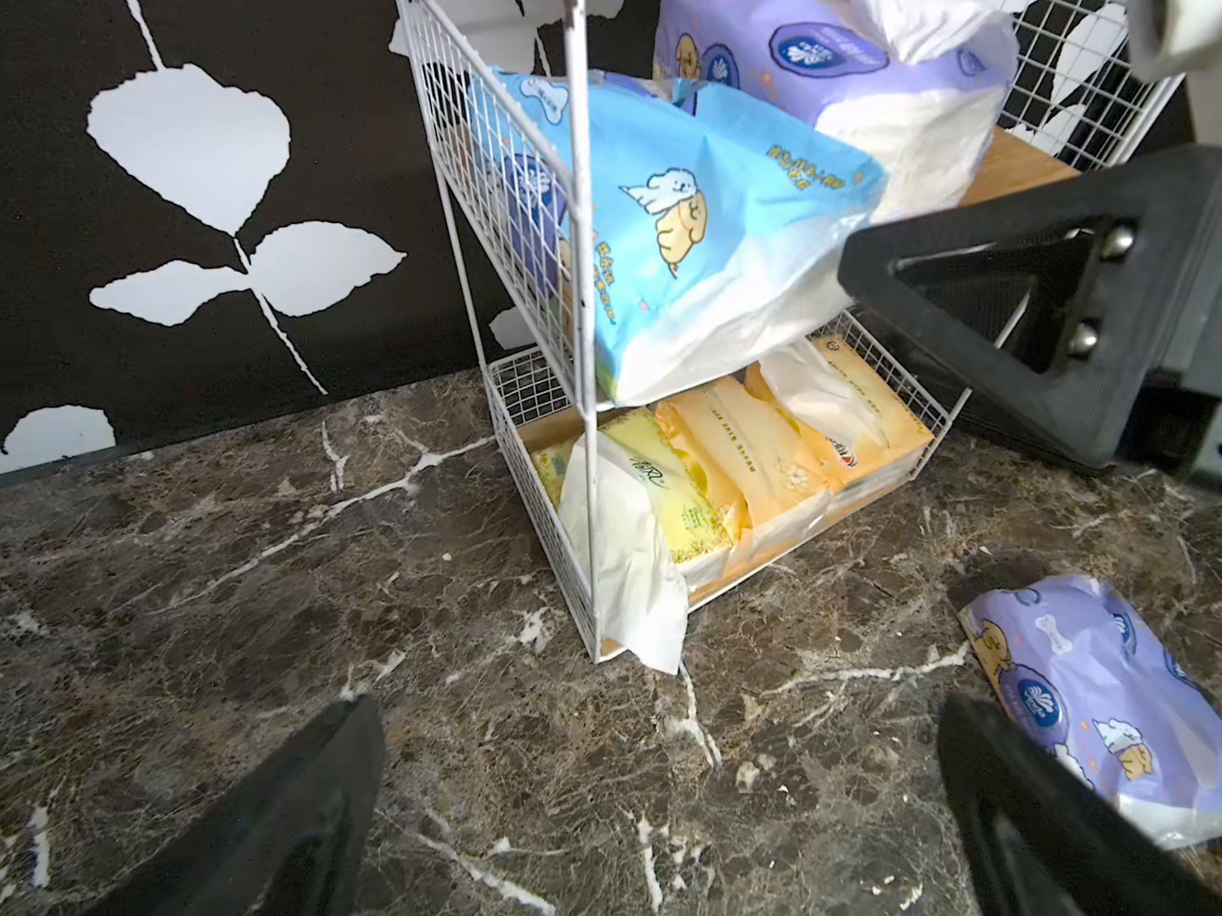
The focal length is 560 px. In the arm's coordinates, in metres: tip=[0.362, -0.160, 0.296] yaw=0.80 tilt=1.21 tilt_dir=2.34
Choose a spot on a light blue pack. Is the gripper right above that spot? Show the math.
Light blue pack: pixel (691, 214)
Where the gripper would land: (629, 880)
Error right in the picture ≈ 0.006 m
Error up in the picture ≈ 0.135 m
Picture right, in the arm's axes = (cos(yaw), sin(yaw)) = (cos(0.80), sin(0.80)) = (0.697, 0.717)
Picture up, in the arm's axes = (-sin(yaw), cos(yaw)) = (-0.717, 0.697)
Move = error right × picture right + error up × picture up = 0.006 × (0.697, 0.717) + 0.135 × (-0.717, 0.697) = (-0.093, 0.098) m
New position = tip + move = (0.362, -0.160) + (-0.093, 0.098) = (0.269, -0.062) m
Distance to move = √((-0.093)² + 0.098²) = 0.135 m
Lined up (within 0.02 m)? 0.135 ≥ 0.02, so no
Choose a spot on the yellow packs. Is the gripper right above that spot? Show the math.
Yellow packs: pixel (691, 503)
Where the gripper would land: (629, 880)
Error right in the picture ≈ 0.029 m
Error up in the picture ≈ 0.175 m
Picture right, in the arm's axes = (cos(yaw), sin(yaw)) = (cos(0.80), sin(0.80)) = (0.697, 0.717)
Picture up, in the arm's axes = (-sin(yaw), cos(yaw)) = (-0.717, 0.697)
Move = error right × picture right + error up × picture up = 0.029 × (0.697, 0.717) + 0.175 × (-0.717, 0.697) = (-0.105, 0.143) m
New position = tip + move = (0.362, -0.160) + (-0.105, 0.143) = (0.257, -0.017) m
Distance to move = √((-0.105)² + 0.143²) = 0.177 m
Lined up (within 0.02 m)? 0.177 ≥ 0.02, so no
